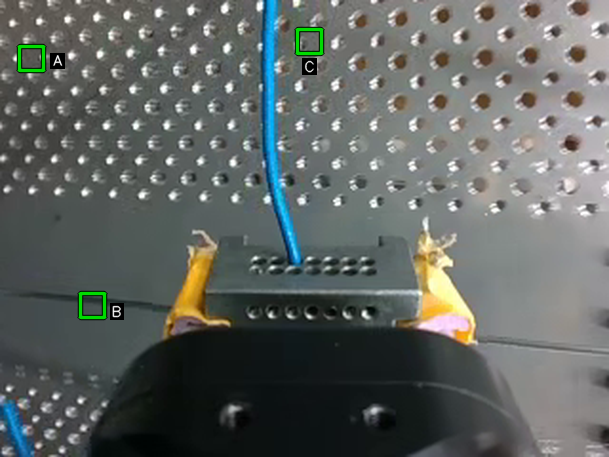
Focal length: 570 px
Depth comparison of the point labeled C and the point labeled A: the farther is the point labeled A.
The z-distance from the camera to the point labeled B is 37.3 cm.
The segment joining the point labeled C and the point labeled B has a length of 21.7 cm.
